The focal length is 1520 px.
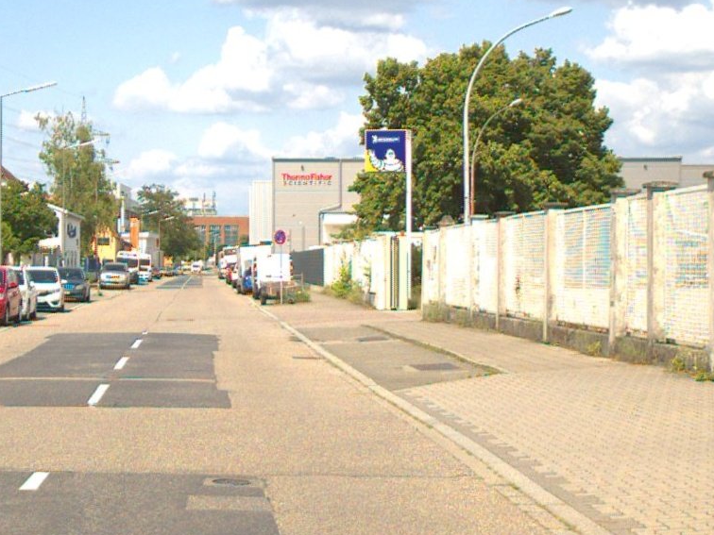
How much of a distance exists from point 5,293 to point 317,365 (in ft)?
52.9

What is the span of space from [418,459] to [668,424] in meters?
2.95

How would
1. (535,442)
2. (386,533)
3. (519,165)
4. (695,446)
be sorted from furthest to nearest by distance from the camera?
(519,165), (535,442), (695,446), (386,533)

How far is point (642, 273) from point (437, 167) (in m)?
56.5

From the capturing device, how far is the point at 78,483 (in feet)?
34.7

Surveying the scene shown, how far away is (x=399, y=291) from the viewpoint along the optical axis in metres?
54.2

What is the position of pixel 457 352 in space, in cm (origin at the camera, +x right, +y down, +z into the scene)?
(165, 134, 2560)

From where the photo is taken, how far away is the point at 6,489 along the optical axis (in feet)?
33.4

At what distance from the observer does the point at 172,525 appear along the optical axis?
352 inches

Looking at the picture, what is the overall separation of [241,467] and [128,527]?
110 inches

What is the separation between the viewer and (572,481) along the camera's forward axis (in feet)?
35.9

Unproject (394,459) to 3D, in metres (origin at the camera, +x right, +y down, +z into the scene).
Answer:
(0.28, 1.43, 12.04)

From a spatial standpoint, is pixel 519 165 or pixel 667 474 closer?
pixel 667 474

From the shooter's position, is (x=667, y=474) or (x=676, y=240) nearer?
(x=667, y=474)

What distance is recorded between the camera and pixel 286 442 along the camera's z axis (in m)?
13.1

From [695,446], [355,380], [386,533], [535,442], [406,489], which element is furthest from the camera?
[355,380]

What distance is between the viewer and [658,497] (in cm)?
1014

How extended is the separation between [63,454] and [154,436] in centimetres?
140

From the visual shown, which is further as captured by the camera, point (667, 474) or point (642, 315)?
point (642, 315)

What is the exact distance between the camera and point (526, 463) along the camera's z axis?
11955 mm

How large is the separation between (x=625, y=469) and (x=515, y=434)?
2.47 meters

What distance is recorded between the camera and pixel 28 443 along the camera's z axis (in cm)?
1264

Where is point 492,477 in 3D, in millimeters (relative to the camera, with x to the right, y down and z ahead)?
(978, 1460, 11299)
